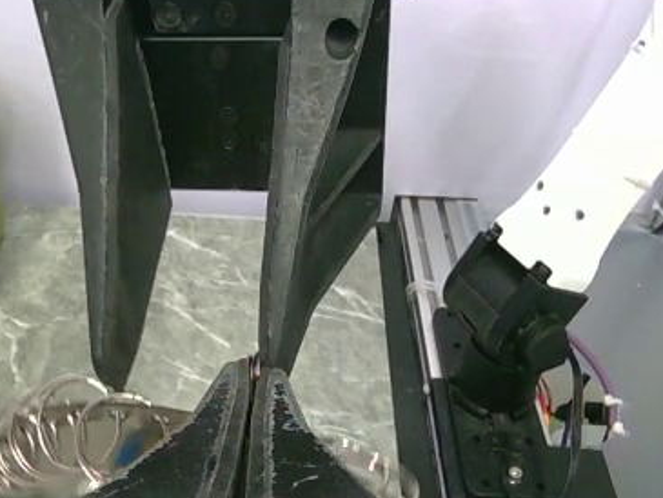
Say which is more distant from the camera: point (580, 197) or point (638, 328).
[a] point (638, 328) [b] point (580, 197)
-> a
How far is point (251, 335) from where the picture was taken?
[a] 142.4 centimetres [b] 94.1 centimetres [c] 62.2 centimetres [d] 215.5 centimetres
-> c
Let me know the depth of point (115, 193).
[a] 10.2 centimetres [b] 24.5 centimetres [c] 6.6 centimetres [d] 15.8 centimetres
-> d
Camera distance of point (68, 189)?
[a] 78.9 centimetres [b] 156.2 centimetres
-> a
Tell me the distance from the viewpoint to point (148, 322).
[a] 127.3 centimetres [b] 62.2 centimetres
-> b
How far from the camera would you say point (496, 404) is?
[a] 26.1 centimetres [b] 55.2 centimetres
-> b
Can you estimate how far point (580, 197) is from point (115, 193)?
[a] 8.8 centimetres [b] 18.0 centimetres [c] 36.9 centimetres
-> c
